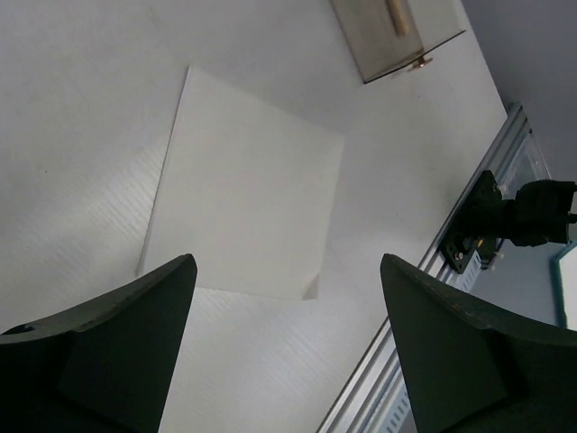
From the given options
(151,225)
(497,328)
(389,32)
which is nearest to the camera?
(497,328)

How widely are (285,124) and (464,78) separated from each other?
15.59 inches

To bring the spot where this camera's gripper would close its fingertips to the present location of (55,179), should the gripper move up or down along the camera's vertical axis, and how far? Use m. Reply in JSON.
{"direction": "up", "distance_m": 0.050}

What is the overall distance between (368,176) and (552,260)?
1.967 ft

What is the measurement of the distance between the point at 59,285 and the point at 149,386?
21.6 cm

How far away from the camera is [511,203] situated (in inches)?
21.21

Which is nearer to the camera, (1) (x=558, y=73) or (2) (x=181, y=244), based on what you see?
(2) (x=181, y=244)

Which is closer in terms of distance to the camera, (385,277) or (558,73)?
(385,277)

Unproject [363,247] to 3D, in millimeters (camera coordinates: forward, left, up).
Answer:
(455, -94, -33)

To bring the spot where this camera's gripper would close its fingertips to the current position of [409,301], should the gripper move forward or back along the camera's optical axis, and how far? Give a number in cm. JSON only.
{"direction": "back", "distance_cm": 3.4}

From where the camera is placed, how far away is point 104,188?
0.289 meters

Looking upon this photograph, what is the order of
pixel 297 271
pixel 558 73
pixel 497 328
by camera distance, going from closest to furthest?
pixel 497 328
pixel 297 271
pixel 558 73

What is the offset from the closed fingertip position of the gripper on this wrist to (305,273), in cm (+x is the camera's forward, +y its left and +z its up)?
(25.2, -1.8, -4.1)

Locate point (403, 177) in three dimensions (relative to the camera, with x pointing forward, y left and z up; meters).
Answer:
(0.503, -0.161, 0.064)

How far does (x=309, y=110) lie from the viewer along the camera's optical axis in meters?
0.408

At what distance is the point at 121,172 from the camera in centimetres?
29.6

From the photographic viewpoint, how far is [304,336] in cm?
40.0

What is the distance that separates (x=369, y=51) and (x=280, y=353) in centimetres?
38.9

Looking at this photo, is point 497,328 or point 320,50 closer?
point 497,328

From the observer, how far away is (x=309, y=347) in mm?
404

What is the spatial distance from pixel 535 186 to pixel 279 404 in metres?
0.455

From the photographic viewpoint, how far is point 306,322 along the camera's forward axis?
0.402 metres

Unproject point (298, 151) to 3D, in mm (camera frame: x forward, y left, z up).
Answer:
(399, -10, 80)

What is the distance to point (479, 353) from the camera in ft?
0.239

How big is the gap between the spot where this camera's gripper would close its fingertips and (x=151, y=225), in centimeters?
20.0

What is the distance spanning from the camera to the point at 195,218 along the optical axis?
1.085 ft

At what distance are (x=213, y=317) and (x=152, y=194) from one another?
128 mm
